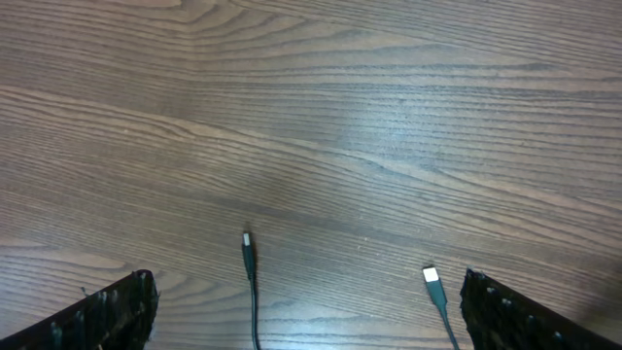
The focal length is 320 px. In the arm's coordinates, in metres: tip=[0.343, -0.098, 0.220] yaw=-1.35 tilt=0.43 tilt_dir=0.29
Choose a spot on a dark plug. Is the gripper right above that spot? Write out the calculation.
Dark plug: pixel (247, 242)
Going straight down, the gripper lands at: (317, 204)
Gap right in the picture ≈ -0.072 m
Gap up in the picture ≈ -0.040 m
Picture right, in the arm's axes = (cos(yaw), sin(yaw)) = (cos(-1.35), sin(-1.35)) = (0.219, -0.976)
Picture up, in the arm's axes = (-sin(yaw), cos(yaw)) = (0.976, 0.219)
Move = gap right × picture right + gap up × picture up = -0.072 × (0.219, -0.976) + (-0.040) × (0.976, 0.219) = (-0.055, 0.062) m
New position = tip + move = (0.343, -0.098) + (-0.055, 0.062) = (0.288, -0.036) m
Distance to move = √((-0.055)² + 0.062²) = 0.083 m
Lined up (within 0.02 m)? 0.083 ≥ 0.02, so no
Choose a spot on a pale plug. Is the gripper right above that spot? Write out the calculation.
Pale plug: pixel (431, 277)
Going straight down, the gripper lands at: (317, 204)
Gap right in the picture ≈ 0.115 m
Gap up in the picture ≈ -0.072 m
Picture right, in the arm's axes = (cos(yaw), sin(yaw)) = (cos(-1.35), sin(-1.35)) = (0.219, -0.976)
Picture up, in the arm's axes = (-sin(yaw), cos(yaw)) = (0.976, 0.219)
Move = gap right × picture right + gap up × picture up = 0.115 × (0.219, -0.976) + (-0.072) × (0.976, 0.219) = (-0.045, -0.128) m
New position = tip + move = (0.343, -0.098) + (-0.045, -0.128) = (0.298, -0.226) m
Distance to move = √((-0.045)² + (-0.128)²) = 0.136 m
Lined up (within 0.02 m)? 0.136 ≥ 0.02, so no
